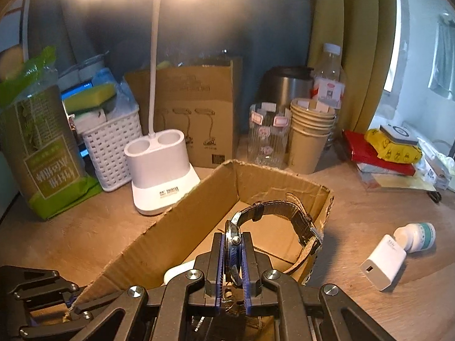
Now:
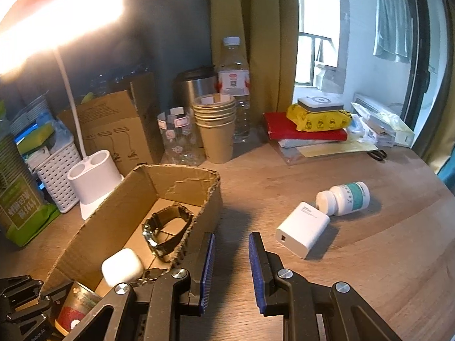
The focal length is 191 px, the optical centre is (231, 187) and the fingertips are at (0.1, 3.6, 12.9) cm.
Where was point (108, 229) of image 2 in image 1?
[180, 232]
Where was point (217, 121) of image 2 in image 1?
[314, 131]
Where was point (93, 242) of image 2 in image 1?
[160, 246]
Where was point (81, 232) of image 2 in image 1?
[149, 233]
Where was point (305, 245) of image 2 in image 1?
[389, 279]
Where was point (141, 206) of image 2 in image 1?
[219, 207]
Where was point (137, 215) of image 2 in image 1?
[213, 218]
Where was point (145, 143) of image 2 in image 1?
[231, 133]
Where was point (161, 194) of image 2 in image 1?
[244, 196]
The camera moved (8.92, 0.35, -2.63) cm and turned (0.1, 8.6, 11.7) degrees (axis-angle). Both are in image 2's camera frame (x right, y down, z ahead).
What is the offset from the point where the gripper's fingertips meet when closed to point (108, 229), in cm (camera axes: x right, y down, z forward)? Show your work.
Same point in image 1: (180, 232)
Lens distortion: too large to triangulate
Depth by eye: about 20.4 cm
Right of the camera: about -15.8 cm
Down from the camera: about 5.4 cm
From the fingertips = (right, down, depth) - fingertips = (-15.8, 5.4, 20.4) - (0.1, 3.6, 12.9) = (-15.9, 1.8, 7.5) cm
Would closing now pinch that exact spot? no
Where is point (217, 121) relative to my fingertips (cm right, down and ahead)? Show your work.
Same point in image 1: (314, 131)
Lens distortion: too large to triangulate
Depth by eye: about 29.4 cm
Right of the camera: about -2.3 cm
Down from the camera: about -10.6 cm
From the fingertips = (right, down, depth) - fingertips = (-2.3, -10.6, 29.4) - (0.1, 3.6, 12.9) = (-2.4, -14.2, 16.5) cm
Would closing now pinch that exact spot? no
